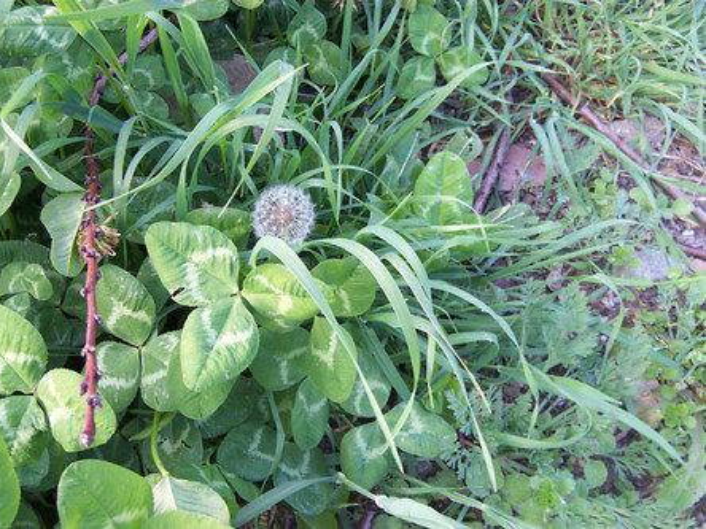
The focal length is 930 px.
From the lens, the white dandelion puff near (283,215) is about 54 cm away.
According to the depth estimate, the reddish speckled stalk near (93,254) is 48 cm from the camera.
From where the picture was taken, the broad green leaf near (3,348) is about 45 cm away.
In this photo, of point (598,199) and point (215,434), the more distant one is point (598,199).
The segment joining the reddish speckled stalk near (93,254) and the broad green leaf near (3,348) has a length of 6 cm.
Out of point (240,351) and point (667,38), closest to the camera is point (240,351).
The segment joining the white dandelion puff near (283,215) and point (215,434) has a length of 13 cm.
